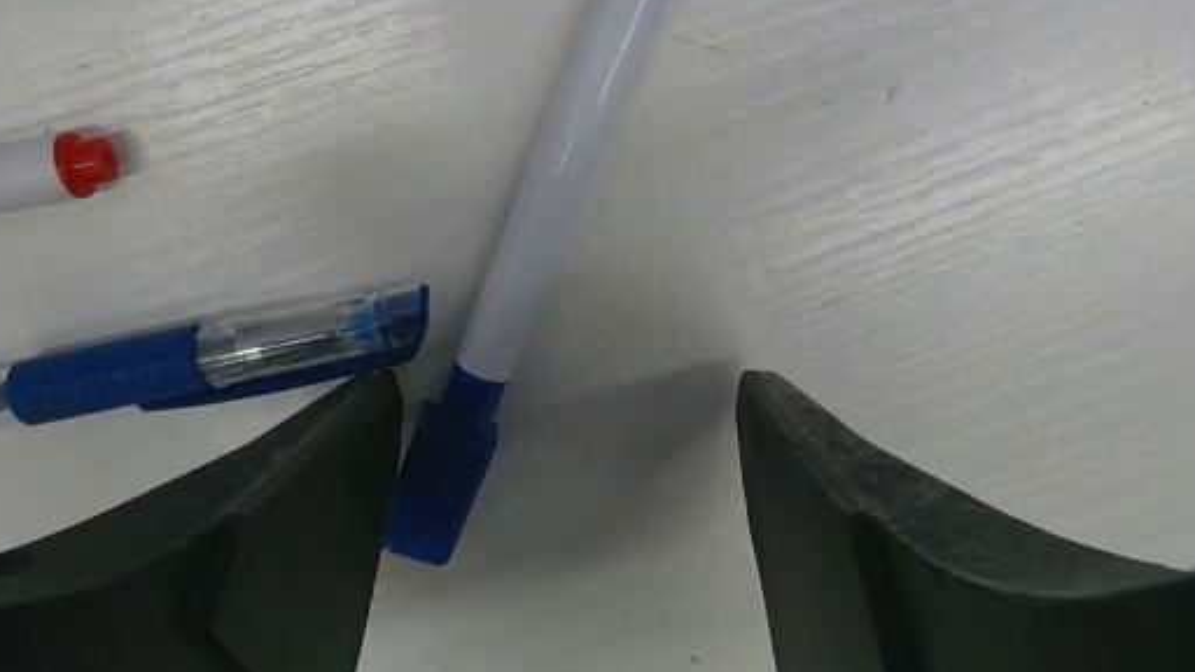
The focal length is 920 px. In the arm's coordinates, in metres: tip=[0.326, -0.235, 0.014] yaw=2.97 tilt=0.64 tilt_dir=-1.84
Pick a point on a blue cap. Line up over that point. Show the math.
Blue cap: pixel (439, 470)
Spot straight below the gripper: (567, 379)
Error right in the picture ≈ -0.021 m
Error up in the picture ≈ -0.014 m
Picture right, in the arm's axes = (cos(yaw), sin(yaw)) = (cos(2.97), sin(2.97)) = (-0.985, 0.171)
Picture up, in the arm's axes = (-sin(yaw), cos(yaw)) = (-0.171, -0.985)
Move = error right × picture right + error up × picture up = -0.021 × (-0.985, 0.171) + (-0.014) × (-0.171, -0.985) = (0.023, 0.010) m
Goal = tip + move = (0.326, -0.235) + (0.023, 0.010) = (0.349, -0.225) m
Distance to move = √(0.023² + 0.010²) = 0.025 m
Lined up already (within 0.02 m)? 0.025 ≥ 0.02, so no
